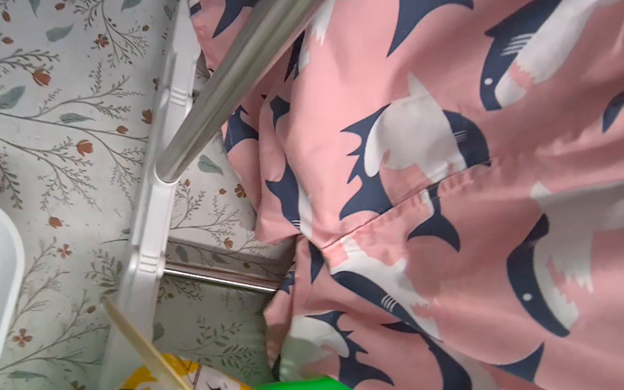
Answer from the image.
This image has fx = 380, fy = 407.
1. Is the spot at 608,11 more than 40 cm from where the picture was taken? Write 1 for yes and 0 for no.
0
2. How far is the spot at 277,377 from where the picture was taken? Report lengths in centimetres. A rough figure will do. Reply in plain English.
I'd estimate 38 cm.
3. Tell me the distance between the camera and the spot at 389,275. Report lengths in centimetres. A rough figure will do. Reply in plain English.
I'd say 32 cm.
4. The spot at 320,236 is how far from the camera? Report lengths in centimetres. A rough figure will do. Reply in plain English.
33 cm, roughly.
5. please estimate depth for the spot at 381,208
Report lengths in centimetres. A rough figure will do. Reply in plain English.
Its depth is about 32 cm.
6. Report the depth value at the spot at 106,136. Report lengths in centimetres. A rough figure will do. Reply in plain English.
About 36 cm from the camera.
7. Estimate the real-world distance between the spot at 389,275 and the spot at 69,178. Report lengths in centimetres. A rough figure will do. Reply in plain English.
roughly 30 cm
